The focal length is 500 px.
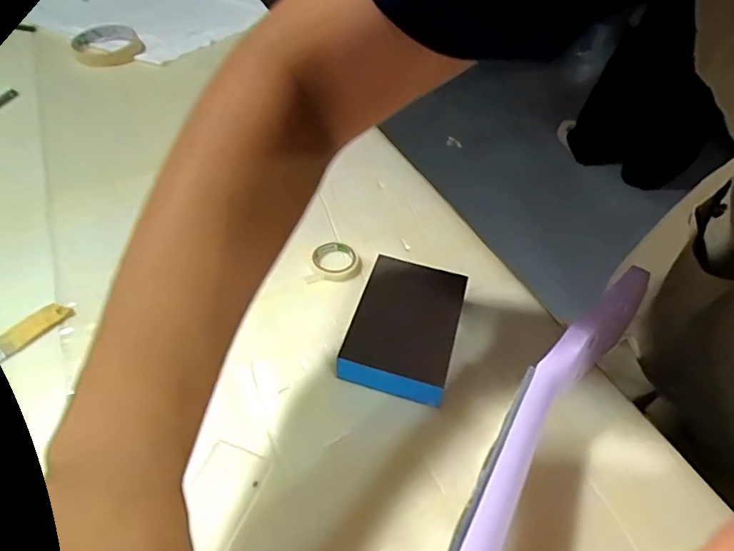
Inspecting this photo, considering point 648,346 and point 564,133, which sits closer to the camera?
point 648,346

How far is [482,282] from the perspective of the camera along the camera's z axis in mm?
390

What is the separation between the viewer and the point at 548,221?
5.922 ft

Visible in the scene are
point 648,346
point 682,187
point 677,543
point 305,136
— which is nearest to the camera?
point 305,136

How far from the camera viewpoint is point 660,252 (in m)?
0.445

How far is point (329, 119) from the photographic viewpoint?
0.785 feet

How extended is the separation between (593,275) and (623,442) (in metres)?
1.687

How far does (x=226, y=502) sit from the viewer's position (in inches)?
10.78

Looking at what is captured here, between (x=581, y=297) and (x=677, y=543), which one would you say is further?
(x=581, y=297)

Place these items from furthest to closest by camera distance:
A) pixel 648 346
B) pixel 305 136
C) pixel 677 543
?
pixel 648 346, pixel 677 543, pixel 305 136

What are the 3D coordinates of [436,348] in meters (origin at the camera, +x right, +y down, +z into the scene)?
(0.045, 0.047, 0.319)

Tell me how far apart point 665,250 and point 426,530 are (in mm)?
334

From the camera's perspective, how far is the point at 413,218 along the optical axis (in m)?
0.444

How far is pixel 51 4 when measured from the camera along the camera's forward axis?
76.2 centimetres

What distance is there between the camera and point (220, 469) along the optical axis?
0.284 m

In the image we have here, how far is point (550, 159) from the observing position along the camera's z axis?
1731 mm

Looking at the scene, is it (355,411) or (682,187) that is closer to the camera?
(355,411)

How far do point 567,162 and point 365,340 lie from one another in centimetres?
163.2

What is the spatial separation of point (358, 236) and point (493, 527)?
0.258 meters

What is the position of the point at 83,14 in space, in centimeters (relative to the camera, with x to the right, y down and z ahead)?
(-44.5, -41.0, 77.8)

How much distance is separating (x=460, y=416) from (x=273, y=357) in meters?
0.127

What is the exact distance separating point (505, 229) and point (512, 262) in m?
0.133

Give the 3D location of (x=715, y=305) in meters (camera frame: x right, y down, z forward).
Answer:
(0.238, 0.021, 0.338)
